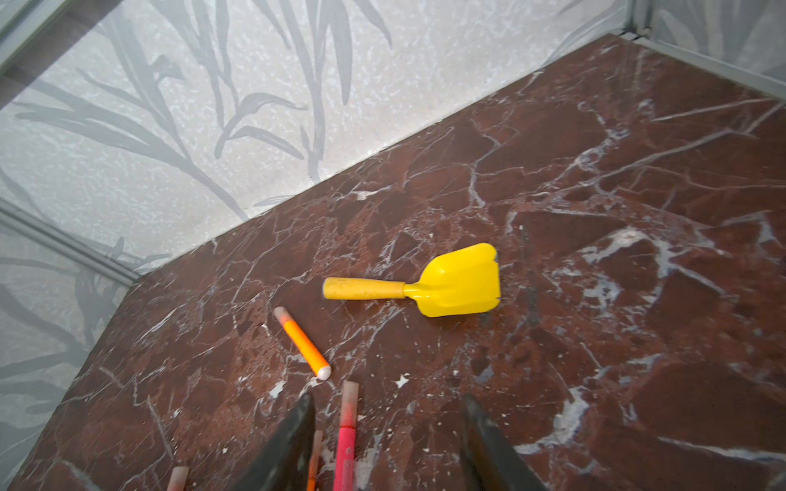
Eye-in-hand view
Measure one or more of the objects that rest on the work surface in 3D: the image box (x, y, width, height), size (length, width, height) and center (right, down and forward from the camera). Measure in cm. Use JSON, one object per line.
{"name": "yellow toy shovel", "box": [323, 243, 177, 74], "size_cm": [19.2, 6.3, 3.1], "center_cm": [1.4, 4.7, 30.3]}

